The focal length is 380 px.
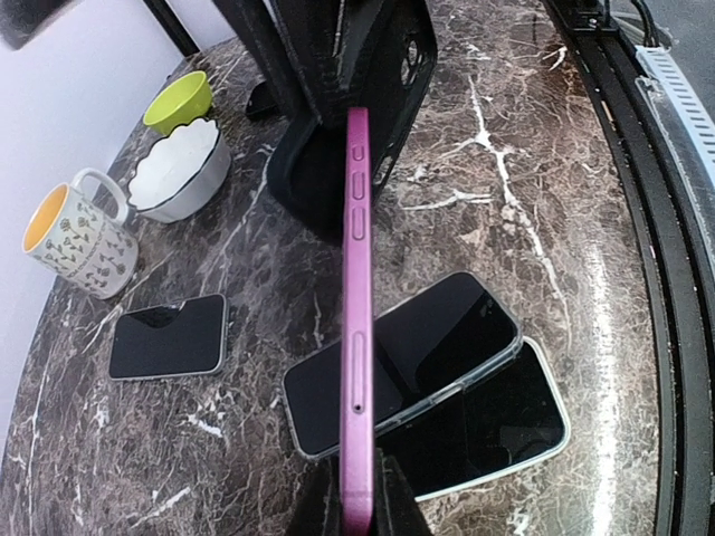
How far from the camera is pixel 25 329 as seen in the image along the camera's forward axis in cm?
43.8

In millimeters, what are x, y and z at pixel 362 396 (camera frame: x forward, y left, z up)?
(82, -3, -28)

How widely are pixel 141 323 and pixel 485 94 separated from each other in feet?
1.33

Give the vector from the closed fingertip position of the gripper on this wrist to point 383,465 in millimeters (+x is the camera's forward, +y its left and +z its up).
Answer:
(-10, -6, 8)

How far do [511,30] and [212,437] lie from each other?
529 mm

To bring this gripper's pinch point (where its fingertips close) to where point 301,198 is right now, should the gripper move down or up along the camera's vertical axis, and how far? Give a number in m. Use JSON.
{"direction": "up", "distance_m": 0.083}

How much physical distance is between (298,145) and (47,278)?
22.76 inches

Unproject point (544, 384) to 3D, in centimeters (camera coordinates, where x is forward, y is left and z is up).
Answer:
(19.2, -11.2, -6.6)

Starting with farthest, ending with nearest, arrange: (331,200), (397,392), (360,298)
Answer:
1. (397,392)
2. (331,200)
3. (360,298)

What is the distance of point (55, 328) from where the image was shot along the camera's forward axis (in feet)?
1.34

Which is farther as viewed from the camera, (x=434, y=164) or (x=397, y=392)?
(x=434, y=164)

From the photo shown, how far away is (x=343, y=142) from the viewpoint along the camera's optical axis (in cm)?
15.6

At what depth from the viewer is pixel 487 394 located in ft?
0.67

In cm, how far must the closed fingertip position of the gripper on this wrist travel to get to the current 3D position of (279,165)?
10.9

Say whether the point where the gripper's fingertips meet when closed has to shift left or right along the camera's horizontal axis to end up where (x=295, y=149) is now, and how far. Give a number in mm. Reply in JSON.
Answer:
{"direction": "left", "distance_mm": 23}

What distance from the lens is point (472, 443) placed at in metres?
0.19

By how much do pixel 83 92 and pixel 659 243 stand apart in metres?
0.83

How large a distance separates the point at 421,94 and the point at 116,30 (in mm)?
738

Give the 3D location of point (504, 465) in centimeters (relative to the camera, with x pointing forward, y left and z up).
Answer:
(18.0, -8.6, -10.7)

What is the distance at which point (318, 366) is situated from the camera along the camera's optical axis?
0.25 m

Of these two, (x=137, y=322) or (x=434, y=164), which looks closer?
(x=434, y=164)

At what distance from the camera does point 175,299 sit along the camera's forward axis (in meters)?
0.34

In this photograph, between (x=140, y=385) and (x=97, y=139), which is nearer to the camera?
(x=140, y=385)

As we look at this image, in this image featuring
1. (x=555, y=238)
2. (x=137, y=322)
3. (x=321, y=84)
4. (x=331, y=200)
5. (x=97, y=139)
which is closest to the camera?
(x=321, y=84)

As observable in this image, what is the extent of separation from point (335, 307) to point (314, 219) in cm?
12.7

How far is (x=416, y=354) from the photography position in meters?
0.22

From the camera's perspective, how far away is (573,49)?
1.078 feet
